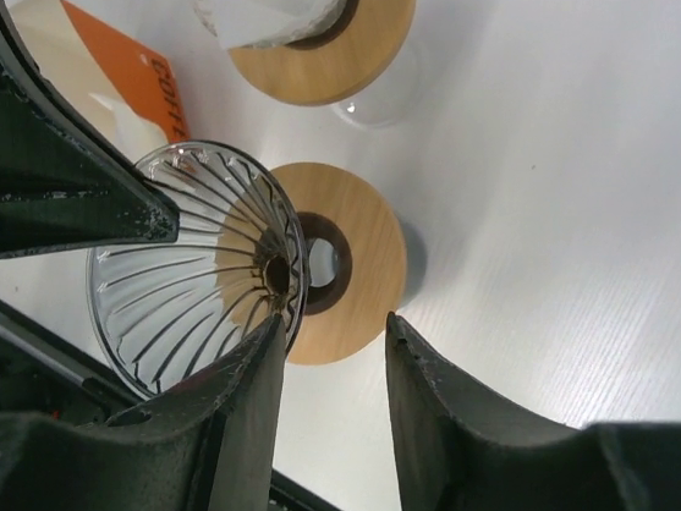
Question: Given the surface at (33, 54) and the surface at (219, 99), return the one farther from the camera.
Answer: The surface at (219, 99) is further.

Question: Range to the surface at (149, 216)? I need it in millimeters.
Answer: Its depth is about 209mm.

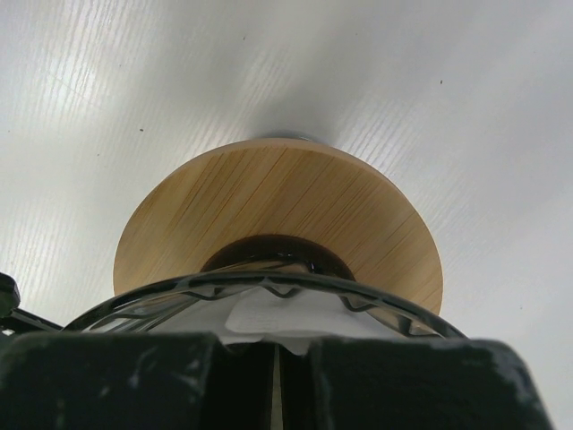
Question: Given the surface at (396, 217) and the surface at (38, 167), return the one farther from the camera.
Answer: The surface at (38, 167) is further.

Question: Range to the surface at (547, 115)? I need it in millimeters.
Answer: Its depth is about 232mm.

